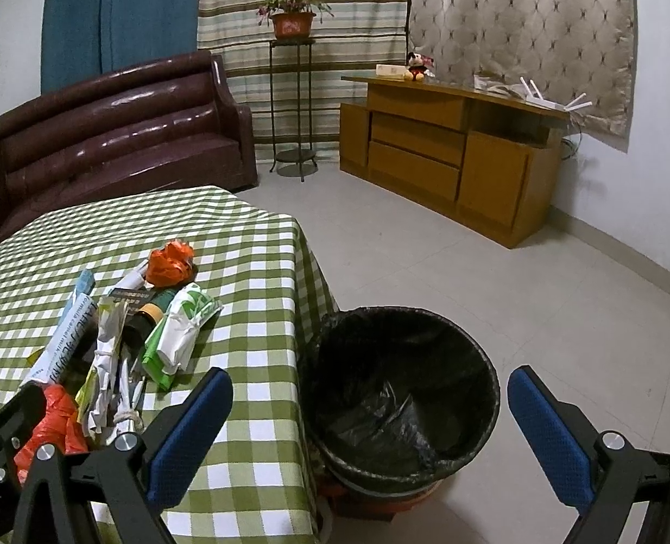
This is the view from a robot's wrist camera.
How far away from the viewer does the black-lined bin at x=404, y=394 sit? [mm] 410 millimetres
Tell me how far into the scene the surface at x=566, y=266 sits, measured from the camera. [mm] 1277 millimetres
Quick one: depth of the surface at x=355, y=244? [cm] 144.2 centimetres
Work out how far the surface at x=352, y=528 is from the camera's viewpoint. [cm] 53.8 centimetres
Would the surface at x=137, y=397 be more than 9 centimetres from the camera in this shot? yes
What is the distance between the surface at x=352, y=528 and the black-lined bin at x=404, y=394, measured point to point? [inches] 15.4 inches
